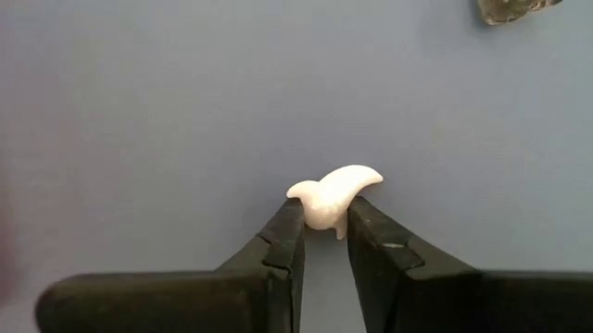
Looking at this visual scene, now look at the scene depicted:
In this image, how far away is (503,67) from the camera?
0.10 meters

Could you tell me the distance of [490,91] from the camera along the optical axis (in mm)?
104

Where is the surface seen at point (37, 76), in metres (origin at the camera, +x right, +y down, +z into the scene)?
(-0.086, -0.030, 0.099)

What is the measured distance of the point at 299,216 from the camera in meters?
0.09

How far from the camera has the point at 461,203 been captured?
0.342 feet

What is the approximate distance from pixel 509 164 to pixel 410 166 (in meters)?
0.04

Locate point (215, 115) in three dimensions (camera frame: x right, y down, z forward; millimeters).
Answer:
(-27, -17, 101)

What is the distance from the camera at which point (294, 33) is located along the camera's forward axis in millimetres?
102

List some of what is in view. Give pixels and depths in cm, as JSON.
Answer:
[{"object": "small white ghost-like trinket", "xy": [334, 195], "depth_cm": 9.7}]

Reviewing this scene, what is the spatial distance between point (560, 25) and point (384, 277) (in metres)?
0.11

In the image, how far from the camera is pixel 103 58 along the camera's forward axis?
10.0 centimetres

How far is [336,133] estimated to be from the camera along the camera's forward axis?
0.337 ft

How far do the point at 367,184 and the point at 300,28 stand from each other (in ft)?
0.19

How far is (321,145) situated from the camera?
0.10 metres

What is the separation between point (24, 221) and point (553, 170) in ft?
0.60
